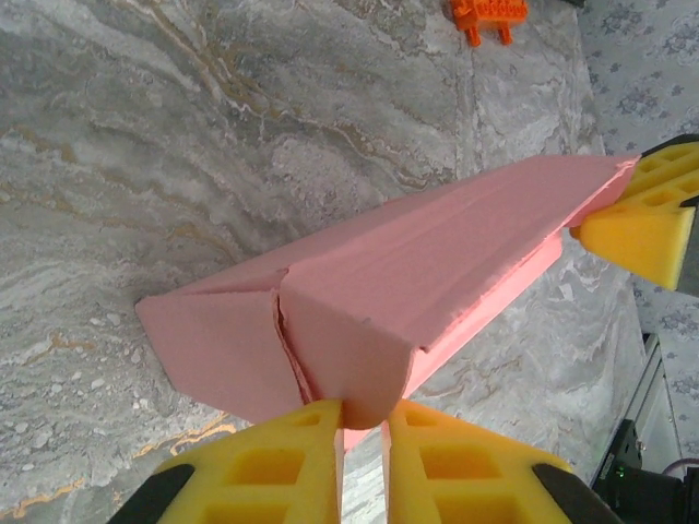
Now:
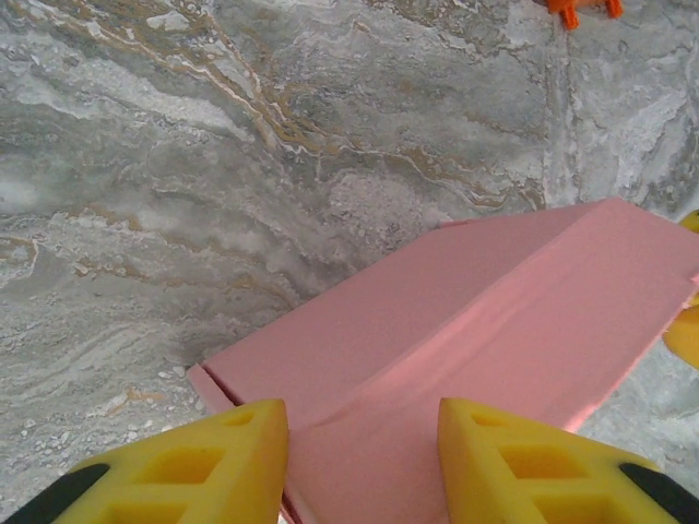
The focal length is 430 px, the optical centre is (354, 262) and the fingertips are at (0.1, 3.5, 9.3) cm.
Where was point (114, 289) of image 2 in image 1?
[41, 222]
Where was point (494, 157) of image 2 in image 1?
[416, 144]
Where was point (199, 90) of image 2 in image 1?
[144, 30]
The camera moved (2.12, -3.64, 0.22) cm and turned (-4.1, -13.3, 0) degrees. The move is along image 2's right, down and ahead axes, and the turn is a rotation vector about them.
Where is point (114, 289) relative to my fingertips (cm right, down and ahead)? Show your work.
In image 1: (41, 222)
Lens distortion: small
Corrected for the turn = (41, 222) rotated by (4.1, 13.3, 0) degrees = (172, 198)
Shift in y = 198 - 289 = -91 px
Pixels from centre = 198 - 262 = -64 px
Depth = (focal length * move down - pixels from centre * move ahead) / shift = (430 * (-3.64) - (-64) * 0.22) / (-91) = (-1565.2 - (-14.08)) / (-91) = -1551.12 / (-91) = 17.0 cm
Right of the camera: about -9.6 cm
Down from the camera: about 1.1 cm
From the fingertips = (right, down, depth) - fingertips = (-9.6, 1.1, 17.0) - (0.1, 3.5, 9.3) = (-9.7, -2.4, 7.7) cm
Between the fingers? no
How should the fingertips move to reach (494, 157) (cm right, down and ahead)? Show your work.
In image 1: (416, 144)
Lens distortion: small
Corrected for the turn = (416, 144) rotated by (4.1, 13.3, 0) degrees = (526, 101)
Shift in y = 101 - 157 = -56 px
Pixels from centre = 101 - 262 = -161 px
Depth = (focal length * move down - pixels from centre * move ahead) / shift = (430 * (-3.64) - (-161) * 0.22) / (-56) = (-1565.2 - (-35.42)) / (-56) = -1529.78 / (-56) = 27.3 cm
Right of the camera = (x - centre x) * depth / focal length = (494 - 354) * 27.3 / 430 = 8.9 cm
Down from the camera = (y - centre y) * depth / focal length = (157 - 262) * 27.3 / 430 = -6.7 cm
From the fingertips = (right, down, depth) - fingertips = (8.9, -6.7, 27.3) - (0.1, 3.5, 9.3) = (8.8, -10.2, 18.0) cm
Between the fingers? no
